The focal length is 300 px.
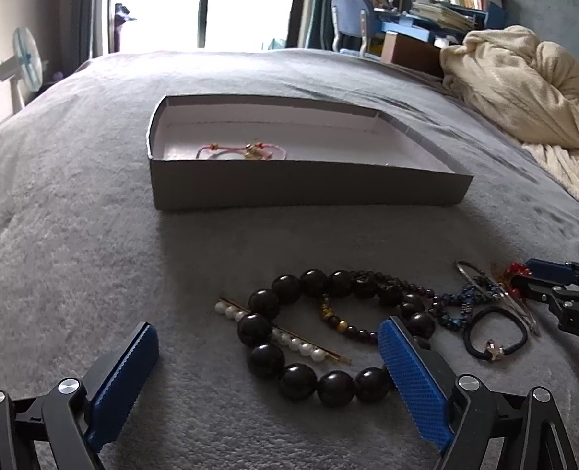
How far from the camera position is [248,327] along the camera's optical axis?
0.374 ft

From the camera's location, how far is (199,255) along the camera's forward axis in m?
0.159

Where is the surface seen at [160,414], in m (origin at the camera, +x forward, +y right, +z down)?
(0.084, -0.045, 0.064)

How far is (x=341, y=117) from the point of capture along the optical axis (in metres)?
0.378

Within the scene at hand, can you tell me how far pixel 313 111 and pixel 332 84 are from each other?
0.339 metres

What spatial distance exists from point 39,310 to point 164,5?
3038 mm

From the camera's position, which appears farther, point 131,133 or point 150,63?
point 150,63

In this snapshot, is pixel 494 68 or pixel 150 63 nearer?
pixel 150 63

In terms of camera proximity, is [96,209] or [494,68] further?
[494,68]

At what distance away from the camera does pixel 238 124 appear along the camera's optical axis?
333 mm

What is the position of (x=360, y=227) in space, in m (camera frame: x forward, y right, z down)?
(0.208, 0.050, -0.005)

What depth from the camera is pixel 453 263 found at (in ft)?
0.650

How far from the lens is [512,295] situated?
0.598 feet

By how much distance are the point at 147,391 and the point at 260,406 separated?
1.69 inches

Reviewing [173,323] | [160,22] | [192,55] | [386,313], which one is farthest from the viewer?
[160,22]

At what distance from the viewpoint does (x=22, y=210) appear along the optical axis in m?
0.157

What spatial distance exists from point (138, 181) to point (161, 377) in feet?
0.545

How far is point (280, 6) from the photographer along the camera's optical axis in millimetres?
2058

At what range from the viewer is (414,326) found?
0.126 metres

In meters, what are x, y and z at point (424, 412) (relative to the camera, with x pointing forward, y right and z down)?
(0.068, 0.040, 0.051)

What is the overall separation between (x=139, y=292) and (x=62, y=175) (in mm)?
168

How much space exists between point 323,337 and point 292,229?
0.080 metres

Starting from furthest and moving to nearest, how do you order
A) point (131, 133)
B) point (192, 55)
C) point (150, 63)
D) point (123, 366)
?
point (192, 55) → point (150, 63) → point (131, 133) → point (123, 366)
